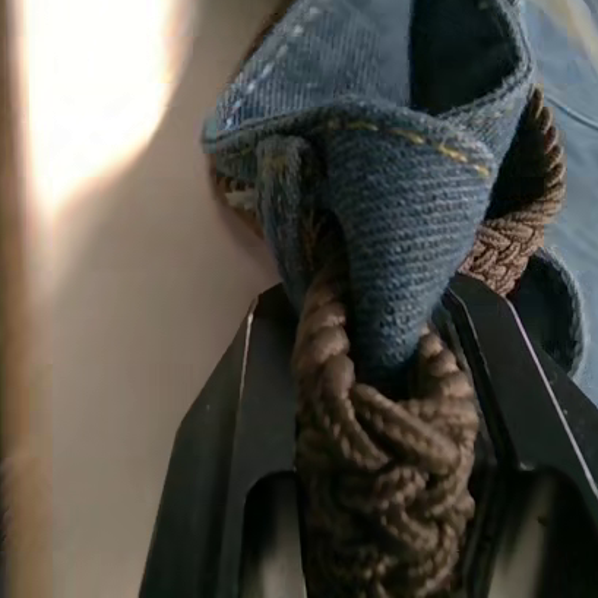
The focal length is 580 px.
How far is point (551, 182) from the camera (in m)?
0.118
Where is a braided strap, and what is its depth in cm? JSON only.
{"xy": [383, 465], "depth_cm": 5.7}
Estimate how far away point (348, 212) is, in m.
0.065
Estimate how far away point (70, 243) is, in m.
0.116
